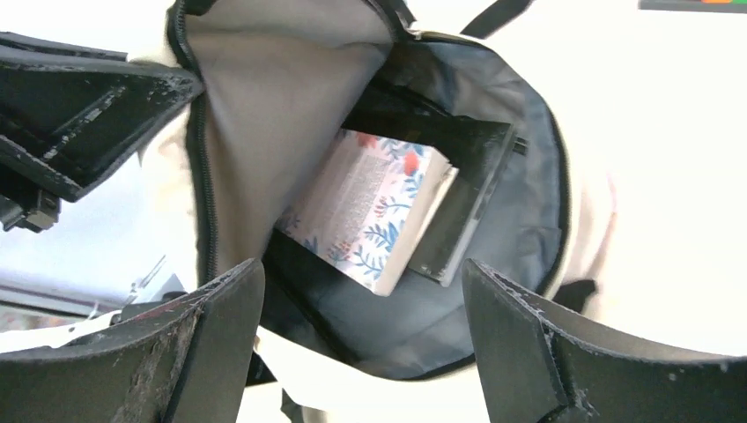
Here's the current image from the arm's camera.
Determine whether the black pull strap at (491, 24) is positioned to the right of the gripper in the frame. Answer yes or no.
yes
How far are the gripper fingertips from the book at (361, 213), in m? Round it.
0.20 meters
What's the camera depth reading for the black pull strap at (491, 24), in m? Round it.
0.42 meters
